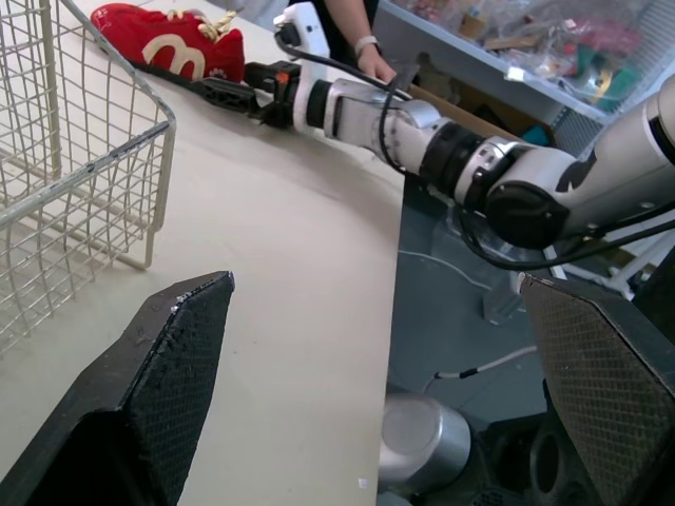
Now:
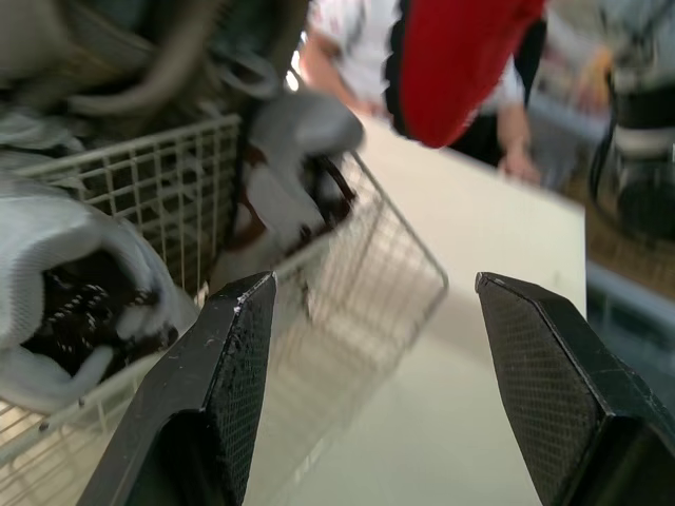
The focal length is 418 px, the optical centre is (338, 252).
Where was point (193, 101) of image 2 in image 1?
out of view
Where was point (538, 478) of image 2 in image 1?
on the gripper
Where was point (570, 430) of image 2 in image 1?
on the gripper
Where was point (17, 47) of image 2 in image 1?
out of view
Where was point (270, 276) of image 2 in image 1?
on the gripper
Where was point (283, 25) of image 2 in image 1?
out of view
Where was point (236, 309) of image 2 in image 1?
on the gripper
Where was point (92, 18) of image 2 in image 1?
out of view
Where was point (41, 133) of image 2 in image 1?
out of view
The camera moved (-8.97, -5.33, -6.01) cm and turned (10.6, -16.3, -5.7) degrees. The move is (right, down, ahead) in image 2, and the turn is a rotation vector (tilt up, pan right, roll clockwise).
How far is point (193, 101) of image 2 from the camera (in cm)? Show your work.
Match in image 1: out of view, so can't triangulate
Depth by eye: about 19.6 cm
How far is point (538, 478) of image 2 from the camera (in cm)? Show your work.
Match in image 1: it moves with the camera, so can't triangulate
Depth by eye: about 7.2 cm
